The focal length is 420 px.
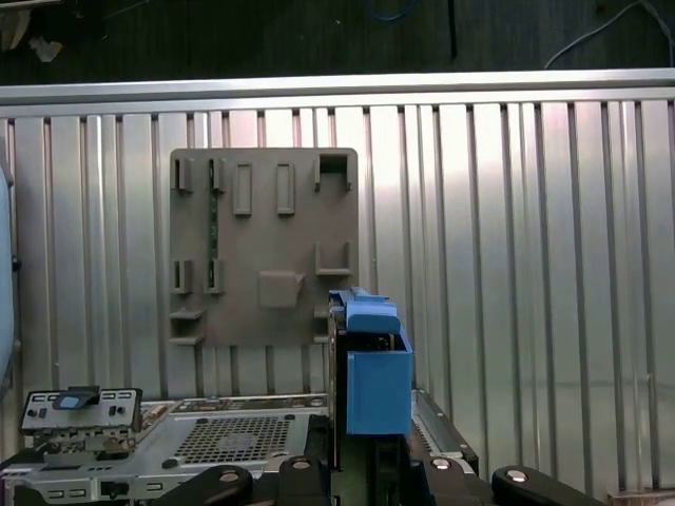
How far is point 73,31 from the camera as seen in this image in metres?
1.265

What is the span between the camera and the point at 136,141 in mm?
460

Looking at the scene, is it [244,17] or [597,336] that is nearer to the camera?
[597,336]

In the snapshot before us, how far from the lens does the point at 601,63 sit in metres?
1.338

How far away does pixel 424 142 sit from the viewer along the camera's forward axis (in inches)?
18.56

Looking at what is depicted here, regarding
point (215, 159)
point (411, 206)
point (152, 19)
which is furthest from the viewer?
point (152, 19)

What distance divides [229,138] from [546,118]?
0.363 meters

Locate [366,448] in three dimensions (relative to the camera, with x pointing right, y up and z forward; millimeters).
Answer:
(9, -58, 126)

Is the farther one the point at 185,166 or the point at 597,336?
the point at 597,336

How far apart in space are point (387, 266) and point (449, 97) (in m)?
0.205

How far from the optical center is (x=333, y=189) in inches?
18.10

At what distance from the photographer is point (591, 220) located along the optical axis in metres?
0.476

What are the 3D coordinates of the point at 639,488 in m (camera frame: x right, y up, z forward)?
(0.345, -0.264, 0.473)

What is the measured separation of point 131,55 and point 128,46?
0.028 m

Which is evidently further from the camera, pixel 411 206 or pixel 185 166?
pixel 411 206

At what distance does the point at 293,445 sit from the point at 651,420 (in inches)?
16.72

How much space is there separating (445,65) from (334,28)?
1.200ft

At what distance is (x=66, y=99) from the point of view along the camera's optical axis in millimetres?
461

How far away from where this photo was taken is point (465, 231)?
47.2 centimetres

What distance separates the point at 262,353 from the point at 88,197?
259 mm

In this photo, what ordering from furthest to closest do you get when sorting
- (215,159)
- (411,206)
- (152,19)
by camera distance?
1. (152,19)
2. (411,206)
3. (215,159)

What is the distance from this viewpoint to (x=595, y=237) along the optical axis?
476 mm

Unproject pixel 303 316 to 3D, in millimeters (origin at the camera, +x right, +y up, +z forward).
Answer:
(-38, -64, 458)
